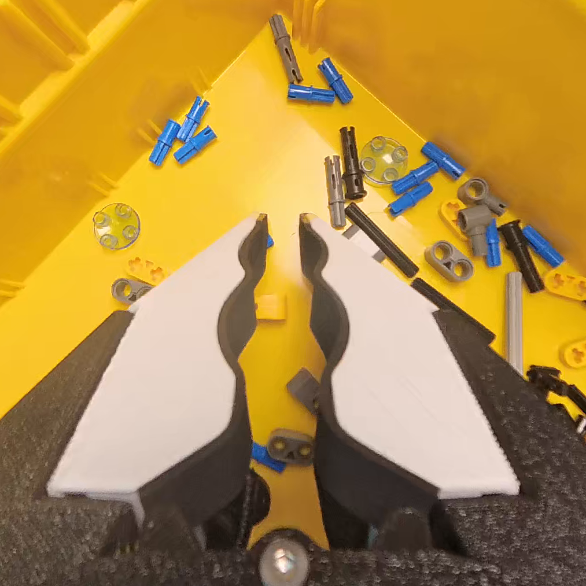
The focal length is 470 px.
Question: Camera distance of the spot at pixel (x=368, y=359)?
Answer: about 3.3 in

Question: At what distance from the camera does the spot at pixel (x=2, y=246) appear?
Answer: about 5.3 in

Question: What's the depth to the spot at pixel (x=205, y=185)?
Answer: about 6.1 in

